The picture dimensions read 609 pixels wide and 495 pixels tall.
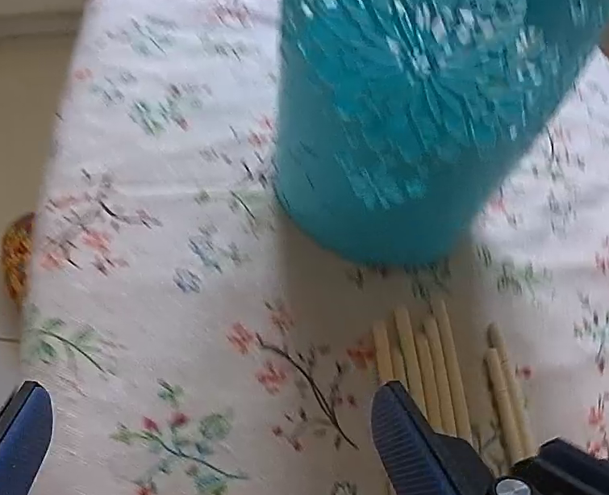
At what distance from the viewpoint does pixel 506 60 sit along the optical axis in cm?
12.5

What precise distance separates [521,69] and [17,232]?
26.14 inches

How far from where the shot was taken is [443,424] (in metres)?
0.170

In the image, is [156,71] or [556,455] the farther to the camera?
[156,71]

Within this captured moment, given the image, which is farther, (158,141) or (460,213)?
(158,141)

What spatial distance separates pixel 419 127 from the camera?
0.494ft

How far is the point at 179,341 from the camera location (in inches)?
6.73

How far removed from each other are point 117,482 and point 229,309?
7.6 cm

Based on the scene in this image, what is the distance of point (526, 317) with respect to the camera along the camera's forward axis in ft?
0.688

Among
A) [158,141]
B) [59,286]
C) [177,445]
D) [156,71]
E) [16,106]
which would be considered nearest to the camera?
[177,445]

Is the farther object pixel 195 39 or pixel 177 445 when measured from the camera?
pixel 195 39

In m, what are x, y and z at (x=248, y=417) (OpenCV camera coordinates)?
(-0.017, 0.057, 0.159)

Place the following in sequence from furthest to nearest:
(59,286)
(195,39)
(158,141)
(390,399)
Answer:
(195,39)
(158,141)
(59,286)
(390,399)

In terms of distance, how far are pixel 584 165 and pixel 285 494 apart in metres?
0.283

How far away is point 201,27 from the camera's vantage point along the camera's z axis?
307 mm

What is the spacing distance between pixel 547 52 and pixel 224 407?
15.0 cm

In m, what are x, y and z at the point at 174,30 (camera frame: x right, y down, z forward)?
(-0.081, -0.145, 0.301)

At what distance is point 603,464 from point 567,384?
54 mm

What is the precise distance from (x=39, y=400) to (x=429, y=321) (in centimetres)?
14.9

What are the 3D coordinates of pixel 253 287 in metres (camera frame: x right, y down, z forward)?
(-0.020, 0.016, 0.192)

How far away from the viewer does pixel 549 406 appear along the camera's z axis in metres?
0.183

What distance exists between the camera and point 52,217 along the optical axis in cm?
19.2

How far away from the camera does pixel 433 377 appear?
0.180 metres
